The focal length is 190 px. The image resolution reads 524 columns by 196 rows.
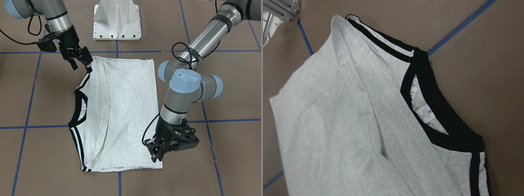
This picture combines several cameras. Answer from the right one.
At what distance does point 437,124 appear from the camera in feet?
0.956

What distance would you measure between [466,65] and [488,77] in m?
0.037

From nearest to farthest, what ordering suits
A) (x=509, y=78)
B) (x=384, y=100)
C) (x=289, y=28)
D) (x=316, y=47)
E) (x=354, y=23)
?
1. (x=509, y=78)
2. (x=384, y=100)
3. (x=354, y=23)
4. (x=316, y=47)
5. (x=289, y=28)

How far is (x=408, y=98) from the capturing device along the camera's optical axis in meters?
0.323

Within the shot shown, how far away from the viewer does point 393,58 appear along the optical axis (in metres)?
0.356

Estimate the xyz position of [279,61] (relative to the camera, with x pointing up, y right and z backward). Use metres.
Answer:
(0.101, -0.326, -0.534)

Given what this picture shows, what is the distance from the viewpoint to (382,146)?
1.074 feet

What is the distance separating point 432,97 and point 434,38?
0.343 ft

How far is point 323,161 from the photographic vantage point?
38.3cm

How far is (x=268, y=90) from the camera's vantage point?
52.8 cm

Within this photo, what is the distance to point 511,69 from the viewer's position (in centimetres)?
26.2

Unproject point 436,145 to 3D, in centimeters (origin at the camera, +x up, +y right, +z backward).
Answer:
(-7.2, 6.5, -28.5)

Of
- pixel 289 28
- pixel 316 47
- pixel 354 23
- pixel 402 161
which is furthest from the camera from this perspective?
pixel 289 28

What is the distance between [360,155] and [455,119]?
7.09 inches

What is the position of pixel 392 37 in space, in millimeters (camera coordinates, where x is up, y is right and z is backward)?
(116, -3, -367)

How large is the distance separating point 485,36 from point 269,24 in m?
0.613

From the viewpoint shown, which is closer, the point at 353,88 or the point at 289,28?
the point at 353,88

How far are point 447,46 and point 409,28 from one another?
0.086 metres

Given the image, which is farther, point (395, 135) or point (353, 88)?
point (353, 88)

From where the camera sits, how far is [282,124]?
1.540 feet

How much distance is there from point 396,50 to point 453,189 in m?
0.249

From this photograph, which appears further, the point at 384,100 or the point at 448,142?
the point at 384,100

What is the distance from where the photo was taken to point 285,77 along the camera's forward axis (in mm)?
503
